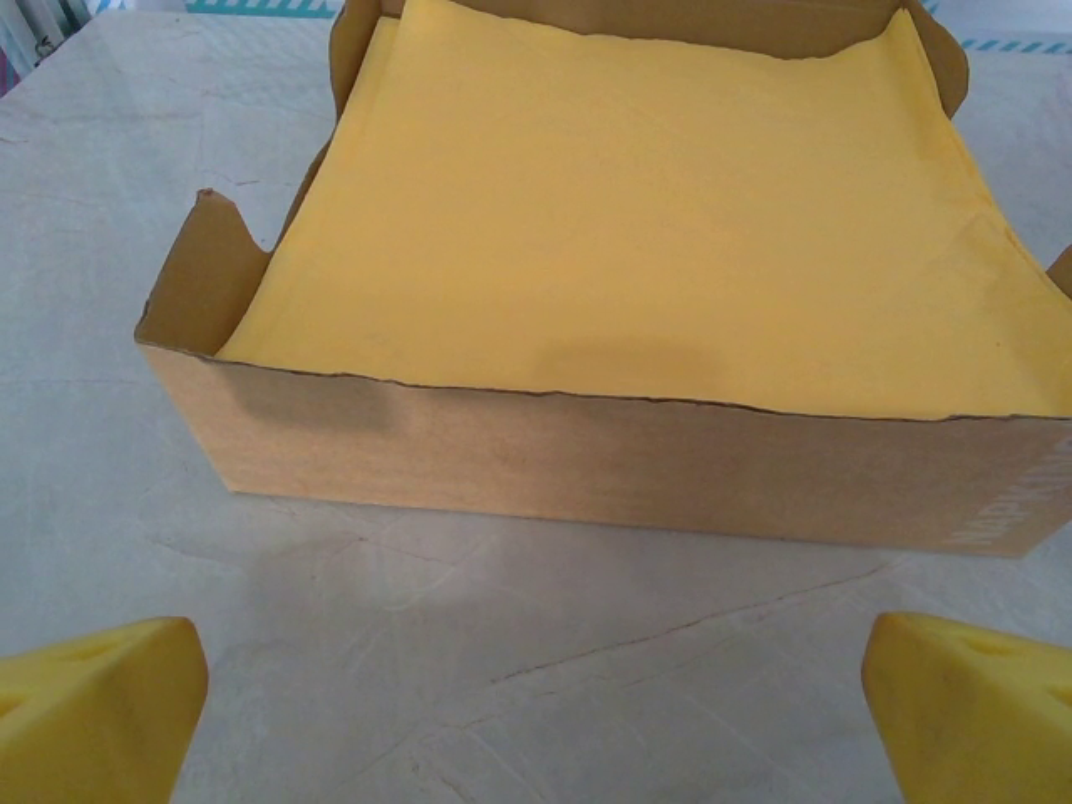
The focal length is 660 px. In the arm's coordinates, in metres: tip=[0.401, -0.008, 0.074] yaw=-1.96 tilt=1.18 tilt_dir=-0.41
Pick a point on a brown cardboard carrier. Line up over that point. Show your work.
Brown cardboard carrier: pixel (965, 484)
Going straight down, the gripper lands at: (520, 754)
Gap right in the picture ≈ 0.094 m
Gap up in the picture ≈ 0.043 m
Picture right, in the arm's axes = (cos(yaw), sin(yaw)) = (cos(-1.96), sin(-1.96)) = (-0.379, -0.925)
Picture up, in the arm's axes = (-sin(yaw), cos(yaw)) = (0.925, -0.379)
Move = gap right × picture right + gap up × picture up = 0.094 × (-0.379, -0.925) + 0.043 × (0.925, -0.379) = (0.004, -0.103) m
New position = tip + move = (0.401, -0.008) + (0.004, -0.103) = (0.405, -0.111) m
Distance to move = √(0.004² + (-0.103)²) = 0.103 m
Already lined up (within 0.02 m)? 0.103 ≥ 0.02, so no
